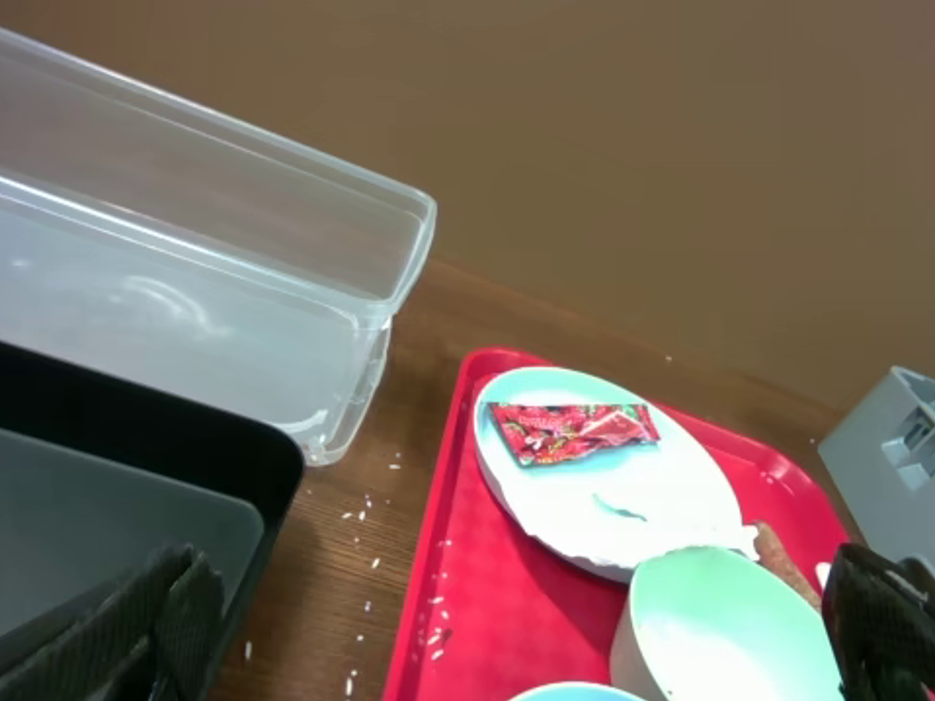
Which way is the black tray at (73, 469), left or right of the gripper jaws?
left
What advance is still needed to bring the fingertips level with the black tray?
approx. 15.2 centimeters
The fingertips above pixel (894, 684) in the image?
yes
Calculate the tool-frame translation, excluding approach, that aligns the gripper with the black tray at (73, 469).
19.5 centimeters to the left, 9.4 centimeters down
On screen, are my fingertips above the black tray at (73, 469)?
no
